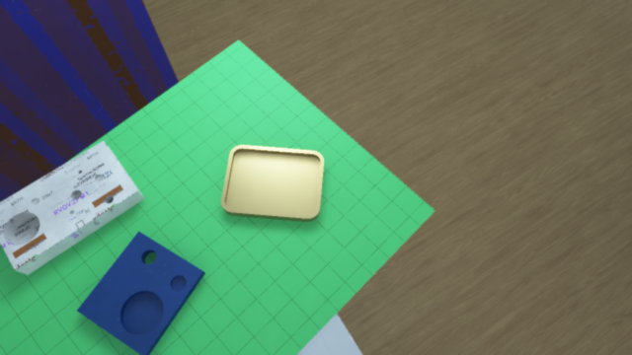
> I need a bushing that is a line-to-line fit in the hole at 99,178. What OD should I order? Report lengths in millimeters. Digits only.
10
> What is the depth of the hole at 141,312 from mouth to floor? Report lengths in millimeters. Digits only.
9
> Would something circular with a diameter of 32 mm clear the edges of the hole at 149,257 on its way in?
No
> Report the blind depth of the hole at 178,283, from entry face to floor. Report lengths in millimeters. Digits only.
5
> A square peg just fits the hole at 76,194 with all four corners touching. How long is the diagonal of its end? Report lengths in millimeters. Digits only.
13
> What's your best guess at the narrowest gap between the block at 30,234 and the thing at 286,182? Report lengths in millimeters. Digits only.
99
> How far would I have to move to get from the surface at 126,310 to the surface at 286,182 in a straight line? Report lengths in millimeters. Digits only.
236
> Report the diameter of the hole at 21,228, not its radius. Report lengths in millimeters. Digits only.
40
